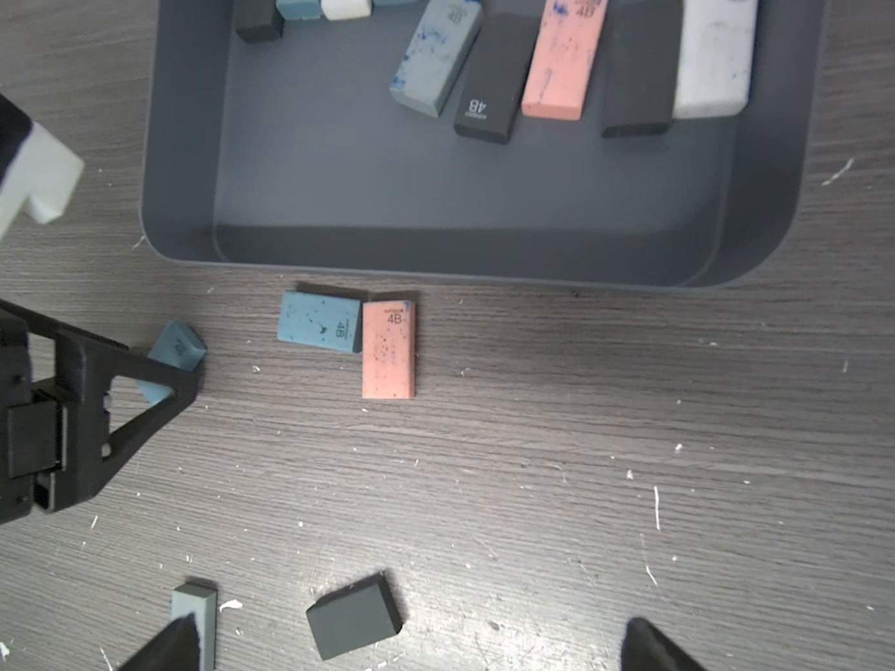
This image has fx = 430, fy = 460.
### To nudge the blue eraser seen at (318, 321) with the gripper, which way should the gripper head, left or right, from the camera's view?
Left

### From the camera's point of view, which way should the gripper move to get away from the blue eraser seen at (318, 321), right or left?
Right

